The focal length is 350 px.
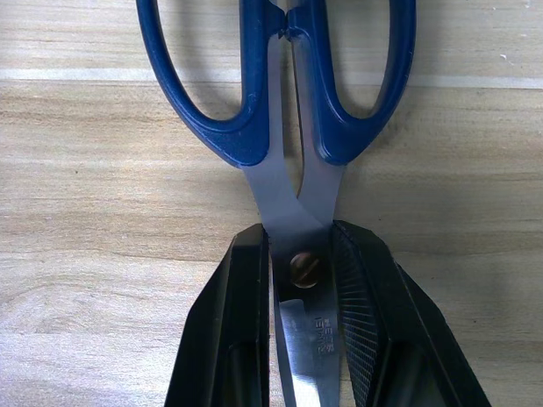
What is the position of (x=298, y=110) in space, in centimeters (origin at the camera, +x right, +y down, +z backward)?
(0.8, -2.7, -10.2)

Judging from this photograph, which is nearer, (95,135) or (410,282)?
(410,282)

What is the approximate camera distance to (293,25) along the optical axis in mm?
99

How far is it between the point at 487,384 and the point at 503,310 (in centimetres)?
2.3

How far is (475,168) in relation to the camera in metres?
0.109

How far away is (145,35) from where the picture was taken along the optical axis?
100 millimetres

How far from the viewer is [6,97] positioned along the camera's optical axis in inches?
4.48

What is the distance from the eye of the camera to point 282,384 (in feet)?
0.324

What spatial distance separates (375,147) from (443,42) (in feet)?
0.139

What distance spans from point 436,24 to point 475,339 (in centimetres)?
10.0

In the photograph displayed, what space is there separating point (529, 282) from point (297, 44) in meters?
0.101

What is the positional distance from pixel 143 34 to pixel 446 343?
109 millimetres

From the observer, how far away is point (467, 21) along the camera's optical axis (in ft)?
0.369

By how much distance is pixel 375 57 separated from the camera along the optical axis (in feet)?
0.364

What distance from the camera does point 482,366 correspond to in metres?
0.104

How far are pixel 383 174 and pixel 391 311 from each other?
0.053 meters

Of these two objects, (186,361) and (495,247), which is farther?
(495,247)

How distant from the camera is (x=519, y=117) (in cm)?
11.0

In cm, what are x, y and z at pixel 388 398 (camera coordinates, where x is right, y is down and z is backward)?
(2.2, 3.8, -6.6)

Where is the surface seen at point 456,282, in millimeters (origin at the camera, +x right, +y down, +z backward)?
(57, 24, -106)
